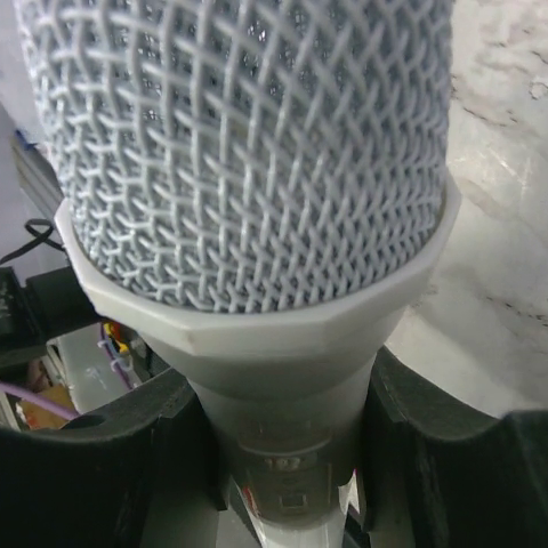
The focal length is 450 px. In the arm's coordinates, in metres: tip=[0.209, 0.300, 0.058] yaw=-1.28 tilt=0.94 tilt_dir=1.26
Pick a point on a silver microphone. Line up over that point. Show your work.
Silver microphone: at (257, 216)
Where the gripper would land: (378, 298)
Offset right in the picture ~ 0.058 m (measured parallel to the ground, though from here the point appears left of the landing spot)
Offset up in the picture ~ 0.061 m
Picture right, in the arm's axes = (cos(yaw), sin(yaw)) = (cos(-1.28), sin(-1.28)) = (0.287, -0.958)
Picture up, in the arm's axes = (-sin(yaw), cos(yaw)) = (0.958, 0.287)
Move = offset right * picture right + offset up * picture up = 0.058 * (0.287, -0.958) + 0.061 * (0.958, 0.287) = (0.075, -0.038) m
New position = tip + move = (0.209, 0.300) + (0.075, -0.038) = (0.284, 0.262) m
Length of the move = sqrt(0.075**2 + (-0.038)**2) = 0.084 m
Already lined up (within 0.02 m)? 0.084 >= 0.02, so no
